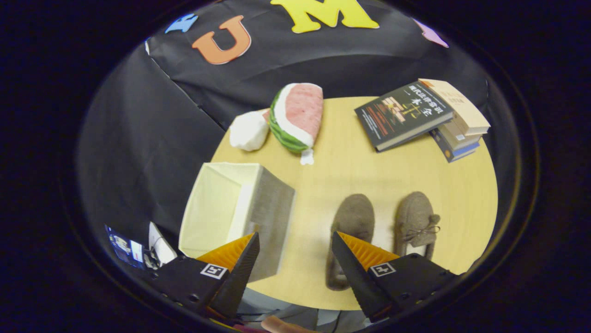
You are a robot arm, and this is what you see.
Input: What depth does the camera see point x=232, y=127 at?
[1] 12.7 inches
[2] 19.0 inches
Output: 2
Input: Is point x=401, y=128 at less than 7.4 inches from the camera?
[1] No
[2] Yes
Output: 1
Input: For this photo, is point x=424, y=153 or point x=197, y=158 closer to the camera?
[1] point x=424, y=153
[2] point x=197, y=158
Output: 1
